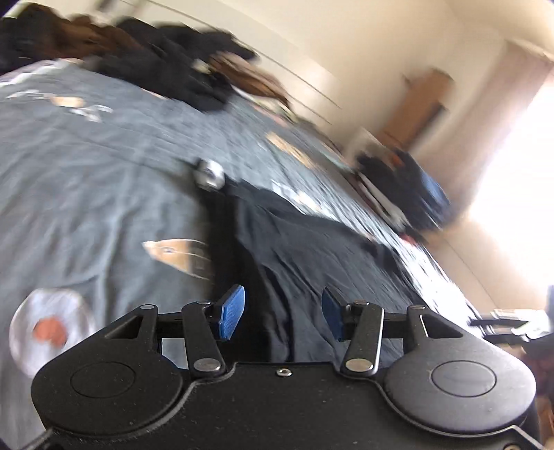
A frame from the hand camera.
How far away from the viewer does the point at (x=395, y=133) sit?
Options: 114.1 centimeters | 212.4 centimeters
212.4 centimeters
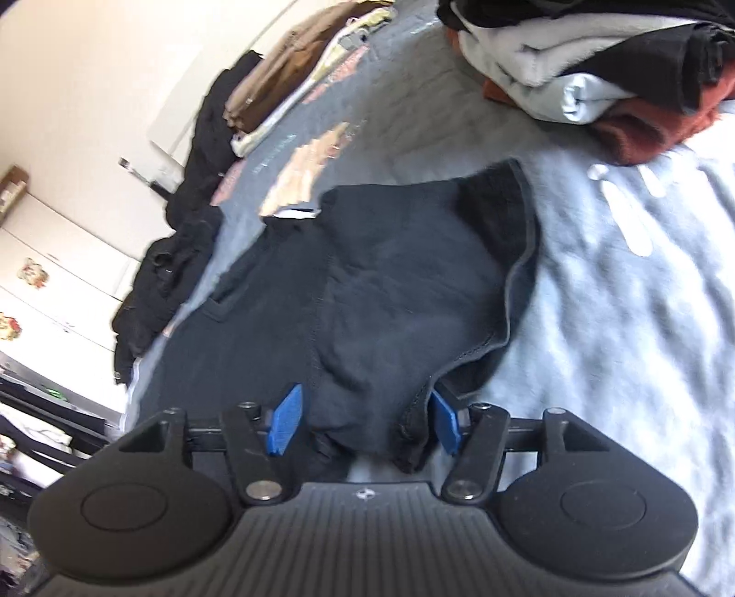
How far away from the viewer does the point at (x=336, y=30) sit?
Options: 59.5 centimeters | 87.0 centimeters
87.0 centimeters
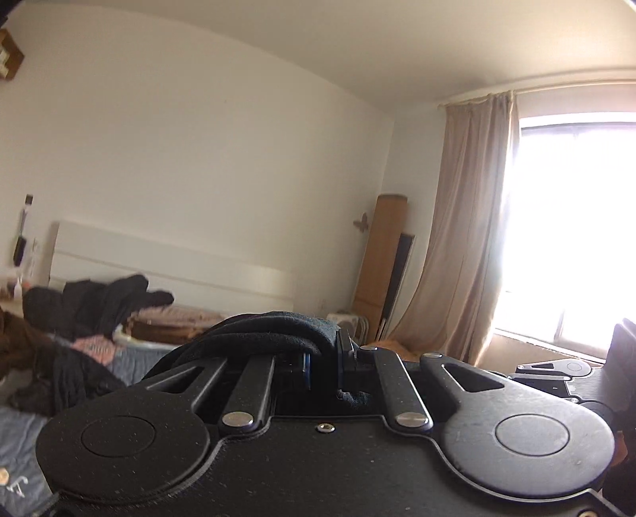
How far away from the viewer does the point at (x=308, y=273) sit?
Options: 496.2 centimeters | 105.5 centimeters | 228.8 centimeters | 1076.0 centimeters
228.8 centimeters
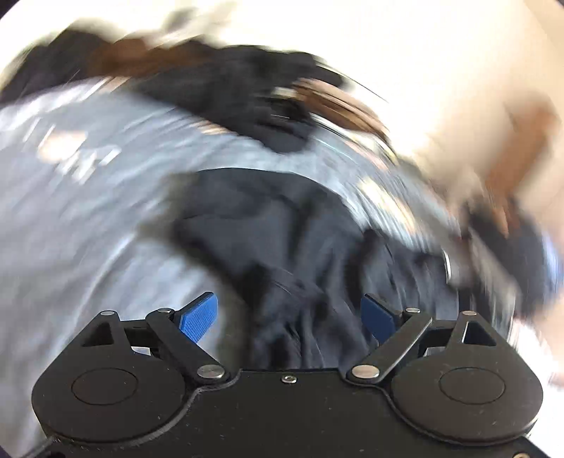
How far away from the viewer does the point at (x=266, y=289) sit?
Options: 22.7 centimeters | 12.1 centimeters
22.7 centimeters
